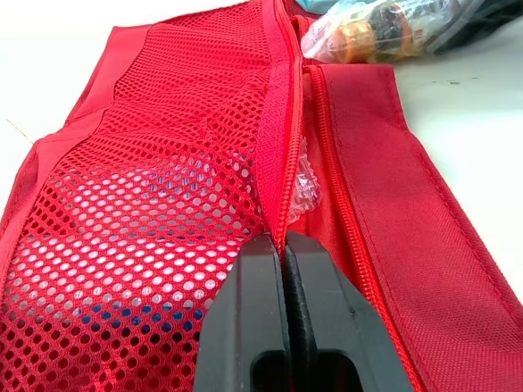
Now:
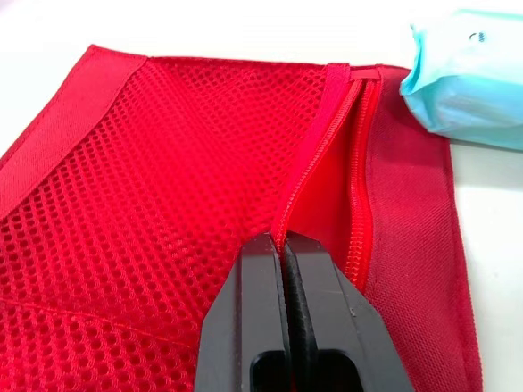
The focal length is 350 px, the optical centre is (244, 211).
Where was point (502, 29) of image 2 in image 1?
out of view
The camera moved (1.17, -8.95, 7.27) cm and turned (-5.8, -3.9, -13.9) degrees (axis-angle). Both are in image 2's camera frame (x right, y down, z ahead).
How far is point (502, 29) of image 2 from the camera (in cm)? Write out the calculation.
Same point in image 1: out of view, so can't triangulate
Estimated depth: about 11.5 cm
